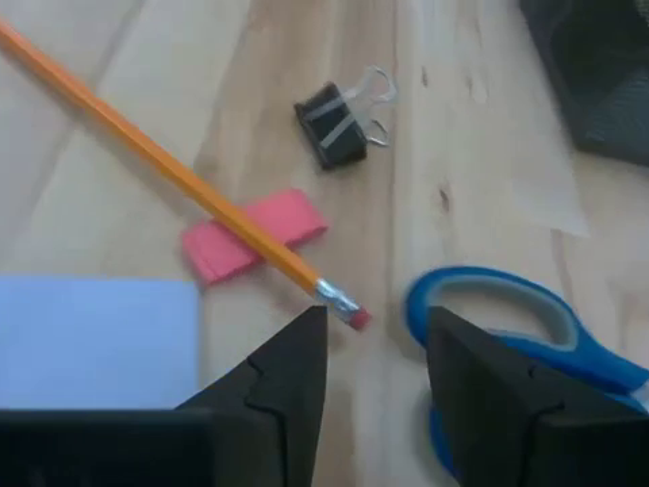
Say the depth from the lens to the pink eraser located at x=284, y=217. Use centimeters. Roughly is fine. 16 centimeters.
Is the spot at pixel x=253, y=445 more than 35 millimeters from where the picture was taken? Yes.
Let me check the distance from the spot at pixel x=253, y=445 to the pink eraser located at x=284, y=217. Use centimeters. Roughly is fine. 11 centimeters.
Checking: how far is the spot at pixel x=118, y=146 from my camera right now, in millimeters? 158 millimeters.
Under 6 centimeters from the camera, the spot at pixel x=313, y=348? No.
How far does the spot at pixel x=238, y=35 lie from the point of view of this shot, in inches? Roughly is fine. 8 inches.
